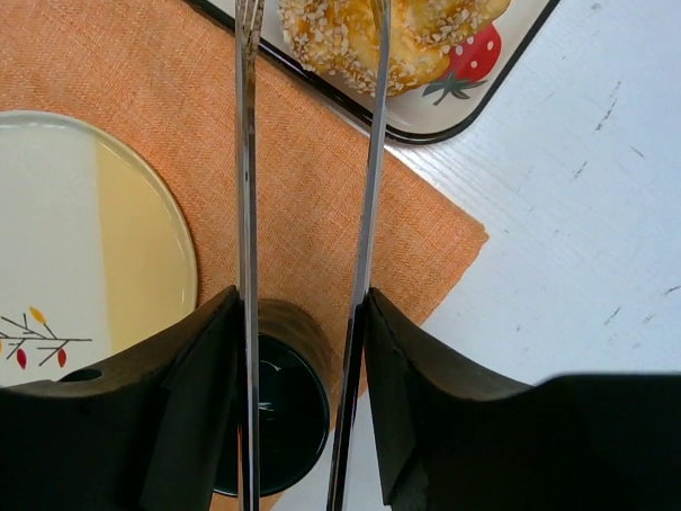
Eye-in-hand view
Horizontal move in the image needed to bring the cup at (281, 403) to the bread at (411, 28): right.
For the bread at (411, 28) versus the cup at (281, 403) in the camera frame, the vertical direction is up.
